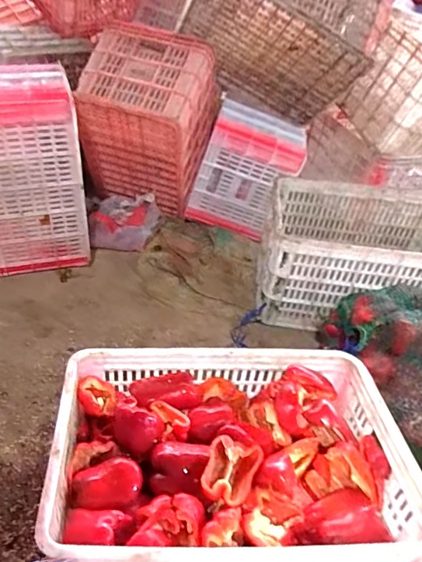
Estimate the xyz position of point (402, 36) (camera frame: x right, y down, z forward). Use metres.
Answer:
(0.550, -0.708, 1.464)

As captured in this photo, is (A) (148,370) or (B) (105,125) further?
(B) (105,125)

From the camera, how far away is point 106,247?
4.602 feet

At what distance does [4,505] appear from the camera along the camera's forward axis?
2.532 ft

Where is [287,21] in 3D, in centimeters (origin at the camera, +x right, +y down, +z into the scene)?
(17.7, -62.3, 118.3)

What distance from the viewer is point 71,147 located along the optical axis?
111.9 cm

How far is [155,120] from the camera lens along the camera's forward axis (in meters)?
1.223

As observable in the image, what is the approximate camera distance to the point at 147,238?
4.586ft

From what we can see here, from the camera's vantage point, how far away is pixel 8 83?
3.757 feet

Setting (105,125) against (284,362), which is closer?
(284,362)

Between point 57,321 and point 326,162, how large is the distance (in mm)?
1191

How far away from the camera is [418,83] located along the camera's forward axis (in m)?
1.391

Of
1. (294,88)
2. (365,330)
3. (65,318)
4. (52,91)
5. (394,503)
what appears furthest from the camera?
(294,88)

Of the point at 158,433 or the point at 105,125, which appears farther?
the point at 105,125

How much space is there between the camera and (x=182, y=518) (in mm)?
552

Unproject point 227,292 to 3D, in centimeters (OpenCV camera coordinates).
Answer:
(4.4, 3.9, 132.7)

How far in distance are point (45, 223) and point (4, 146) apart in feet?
0.767

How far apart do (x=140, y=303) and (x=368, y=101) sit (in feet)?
3.230

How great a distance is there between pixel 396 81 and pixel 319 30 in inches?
16.59

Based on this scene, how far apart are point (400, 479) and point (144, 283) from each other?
0.875 metres

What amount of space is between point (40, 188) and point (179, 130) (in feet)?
1.318

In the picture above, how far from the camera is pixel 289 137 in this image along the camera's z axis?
1.379 metres

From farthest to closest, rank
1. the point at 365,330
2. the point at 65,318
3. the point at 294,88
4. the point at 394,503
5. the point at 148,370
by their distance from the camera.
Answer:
1. the point at 294,88
2. the point at 65,318
3. the point at 365,330
4. the point at 148,370
5. the point at 394,503
